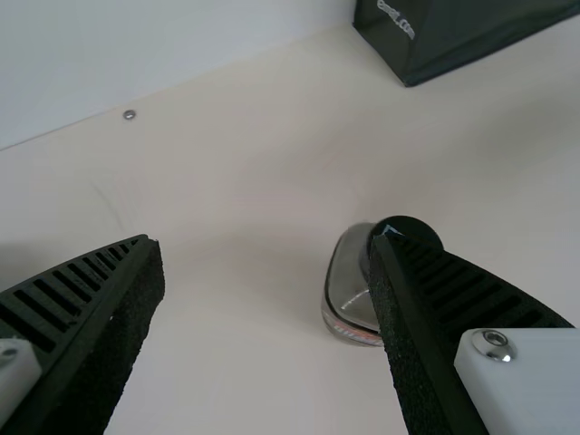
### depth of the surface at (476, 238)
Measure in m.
Maybe 0.348 m.

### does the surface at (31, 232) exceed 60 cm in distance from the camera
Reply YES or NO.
NO

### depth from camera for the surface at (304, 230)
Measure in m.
It's roughly 0.356 m from the lens.

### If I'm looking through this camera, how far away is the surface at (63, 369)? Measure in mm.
It's 67 mm away.

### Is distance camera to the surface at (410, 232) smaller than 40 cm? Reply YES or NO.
YES

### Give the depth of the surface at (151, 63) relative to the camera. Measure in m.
0.403 m, roughly.

